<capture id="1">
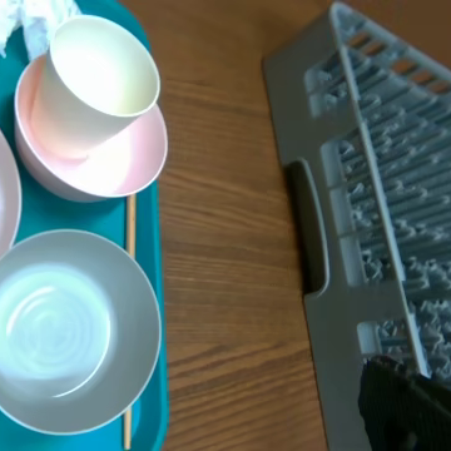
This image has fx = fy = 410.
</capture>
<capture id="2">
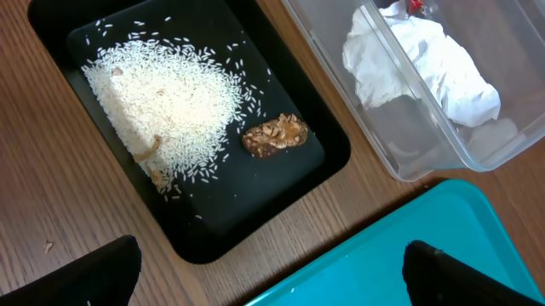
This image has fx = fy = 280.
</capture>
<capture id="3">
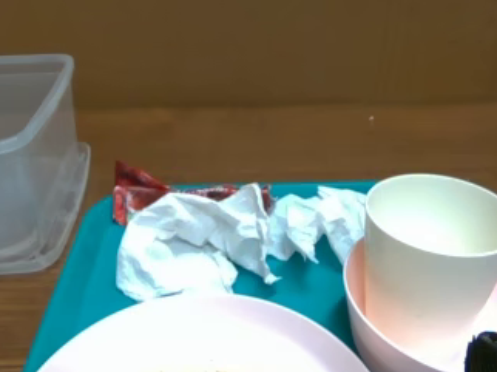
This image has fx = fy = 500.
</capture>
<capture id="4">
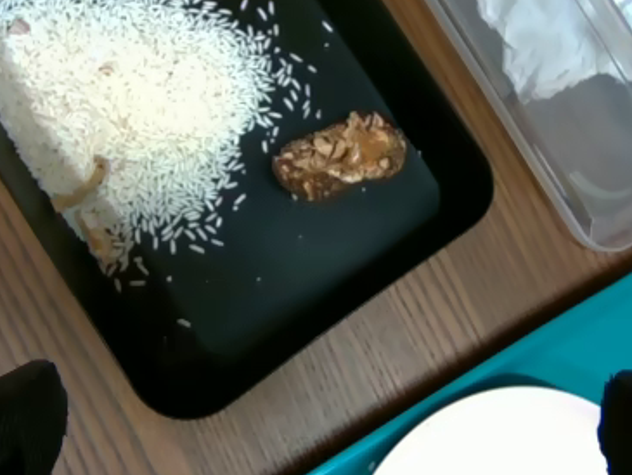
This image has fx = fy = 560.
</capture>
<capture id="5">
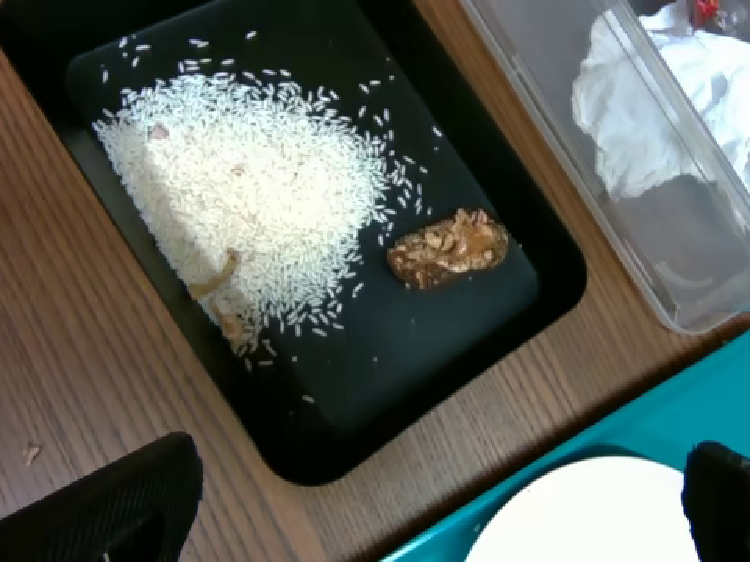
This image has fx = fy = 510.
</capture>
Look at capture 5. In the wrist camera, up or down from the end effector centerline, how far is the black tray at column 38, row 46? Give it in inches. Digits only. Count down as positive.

-2.7

